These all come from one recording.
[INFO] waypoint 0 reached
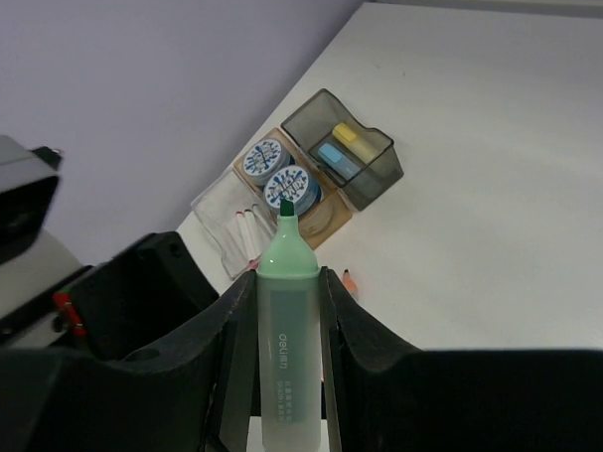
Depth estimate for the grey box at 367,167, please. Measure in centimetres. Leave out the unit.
43.7

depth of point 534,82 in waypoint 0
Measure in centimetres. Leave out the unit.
46.4

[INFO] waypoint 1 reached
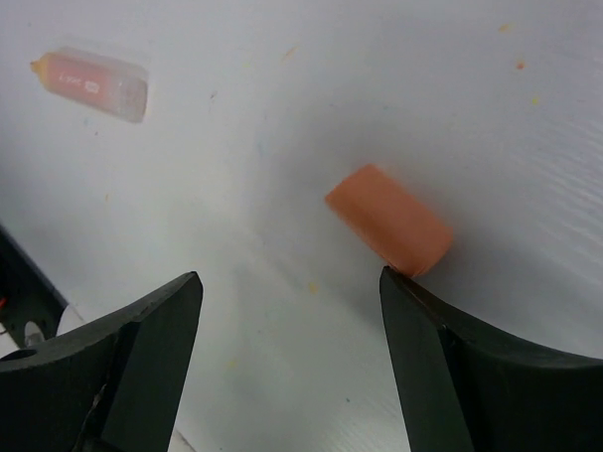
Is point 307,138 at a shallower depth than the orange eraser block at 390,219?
no

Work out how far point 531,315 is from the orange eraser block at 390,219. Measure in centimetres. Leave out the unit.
5.6

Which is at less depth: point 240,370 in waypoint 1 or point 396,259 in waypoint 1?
point 396,259 in waypoint 1

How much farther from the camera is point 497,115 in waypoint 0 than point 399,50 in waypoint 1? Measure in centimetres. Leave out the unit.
32.8

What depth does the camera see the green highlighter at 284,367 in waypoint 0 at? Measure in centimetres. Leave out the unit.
14.3

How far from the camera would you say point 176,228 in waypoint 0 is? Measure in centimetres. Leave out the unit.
66.4

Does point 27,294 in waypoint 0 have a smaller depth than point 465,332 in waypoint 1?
no

